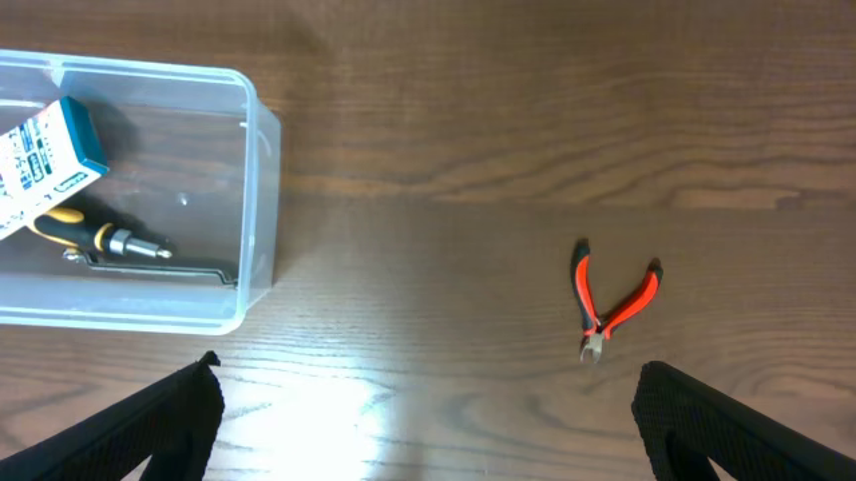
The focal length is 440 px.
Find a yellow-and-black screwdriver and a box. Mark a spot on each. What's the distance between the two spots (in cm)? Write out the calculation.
Yellow-and-black screwdriver: at (60, 226), depth: about 36.7 cm
Box: at (189, 128), depth: about 39.2 cm
Gap across the image: about 13.2 cm
Depth gap = 39.2 - 36.7 = 2.5 cm
Straight-line distance = sqrt(gap across the image^2 + depth gap^2) = sqrt(13.2^2 + 2.5^2) = 13.4 cm
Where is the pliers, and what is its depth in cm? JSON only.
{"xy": [598, 328], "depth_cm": 40.3}
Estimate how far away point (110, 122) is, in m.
0.390
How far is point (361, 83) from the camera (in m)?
0.394
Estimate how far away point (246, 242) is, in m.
0.300
